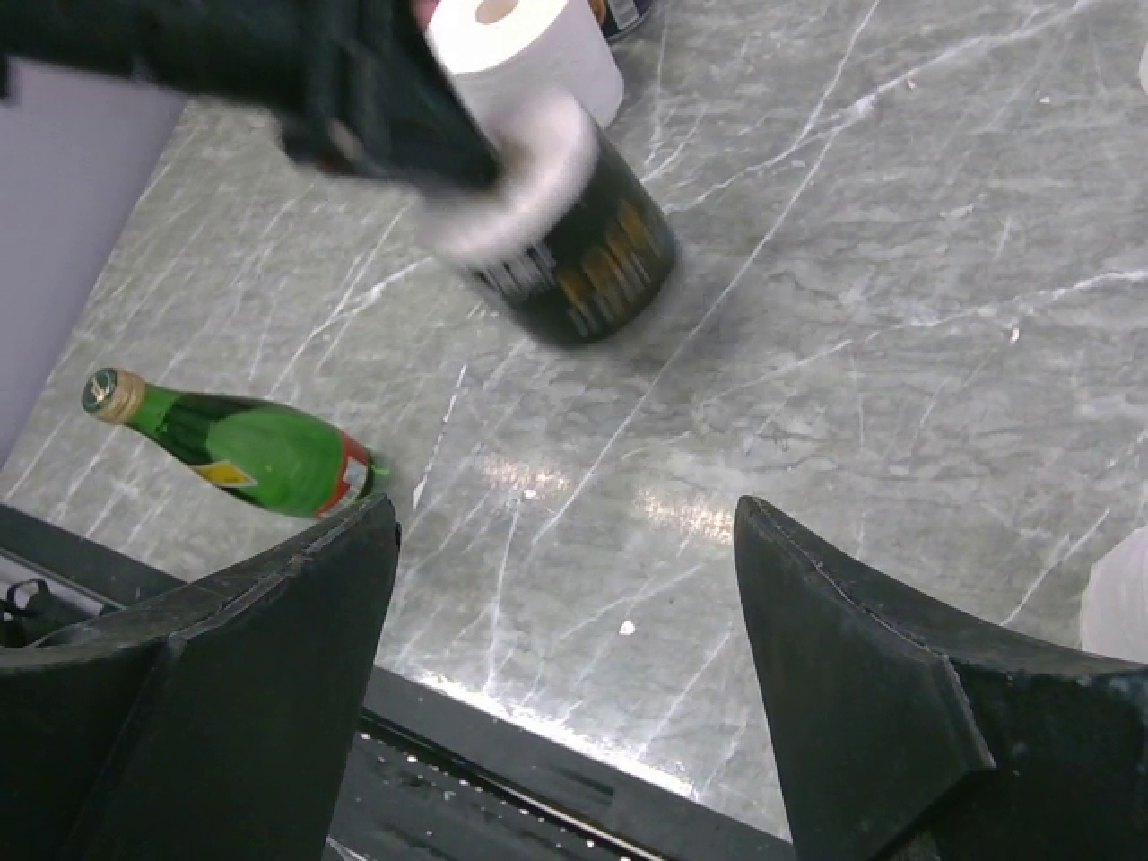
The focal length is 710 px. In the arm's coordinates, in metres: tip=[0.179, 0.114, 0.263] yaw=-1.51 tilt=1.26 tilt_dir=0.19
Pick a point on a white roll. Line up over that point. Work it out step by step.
White roll: pixel (504, 49)
Spot straight below the gripper: (775, 622)
Gap right in the picture ≈ -0.123 m
Gap up in the picture ≈ 0.355 m
Picture right, in the arm's axes = (cos(yaw), sin(yaw)) = (cos(-1.51), sin(-1.51)) = (0.061, -0.998)
Picture up, in the arm's axes = (-sin(yaw), cos(yaw)) = (0.998, 0.061)
Move = gap right * picture right + gap up * picture up = -0.123 * (0.061, -0.998) + 0.355 * (0.998, 0.061) = (0.347, 0.144) m
Target = tip + move = (0.179, 0.114) + (0.347, 0.144) = (0.526, 0.258) m
Distance to move = sqrt(0.347^2 + 0.144^2) = 0.376 m
Lined up before moving (within 0.02 m)? 0.376 >= 0.02, so no
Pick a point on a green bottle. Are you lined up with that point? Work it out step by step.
Green bottle: pixel (273, 456)
Spot straight below the gripper: (775, 622)
Gap right in the picture ≈ -0.275 m
Gap up in the picture ≈ 0.098 m
Picture right, in the arm's axes = (cos(yaw), sin(yaw)) = (cos(-1.51), sin(-1.51)) = (0.061, -0.998)
Picture up, in the arm's axes = (-sin(yaw), cos(yaw)) = (0.998, 0.061)
Move = gap right * picture right + gap up * picture up = -0.275 * (0.061, -0.998) + 0.098 * (0.998, 0.061) = (0.081, 0.280) m
Target = tip + move = (0.179, 0.114) + (0.081, 0.280) = (0.260, 0.394) m
Distance to move = sqrt(0.081^2 + 0.280^2) = 0.291 m
Lined up (within 0.02 m)? 0.291 >= 0.02, so no
